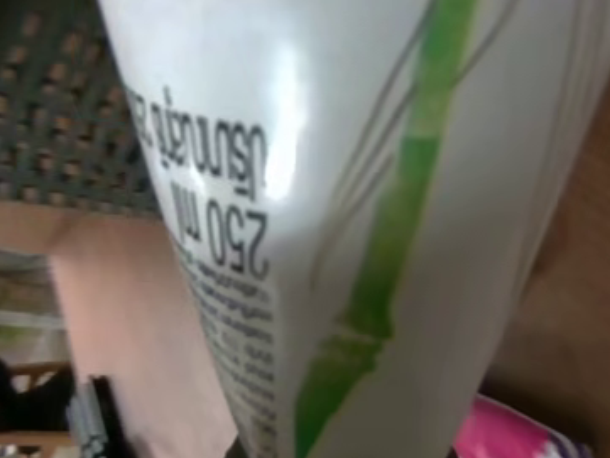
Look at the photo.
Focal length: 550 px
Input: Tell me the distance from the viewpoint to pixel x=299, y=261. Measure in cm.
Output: Roughly 6.1 centimeters.
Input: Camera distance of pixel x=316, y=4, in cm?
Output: Roughly 5.2 centimeters.
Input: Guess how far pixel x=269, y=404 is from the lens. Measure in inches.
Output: Roughly 2.8 inches.
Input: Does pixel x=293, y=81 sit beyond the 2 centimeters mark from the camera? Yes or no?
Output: Yes.
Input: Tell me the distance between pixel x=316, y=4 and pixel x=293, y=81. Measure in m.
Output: Roughly 0.008 meters.
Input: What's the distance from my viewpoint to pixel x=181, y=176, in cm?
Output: Roughly 6.2 centimeters.
